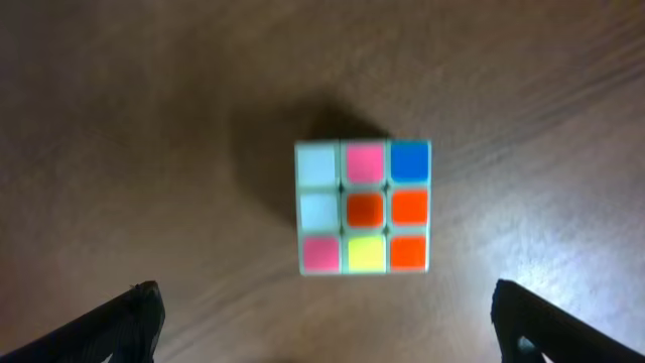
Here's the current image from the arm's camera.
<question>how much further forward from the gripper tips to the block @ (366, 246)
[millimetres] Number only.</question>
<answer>43</answer>
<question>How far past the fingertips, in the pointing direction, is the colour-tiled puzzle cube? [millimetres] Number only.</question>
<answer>50</answer>
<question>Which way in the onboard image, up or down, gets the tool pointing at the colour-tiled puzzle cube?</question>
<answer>up</answer>
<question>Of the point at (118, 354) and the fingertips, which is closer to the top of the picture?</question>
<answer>the fingertips</answer>
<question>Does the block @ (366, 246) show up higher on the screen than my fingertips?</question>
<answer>yes</answer>
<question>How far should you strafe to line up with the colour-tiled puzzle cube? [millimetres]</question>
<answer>right: 18</answer>
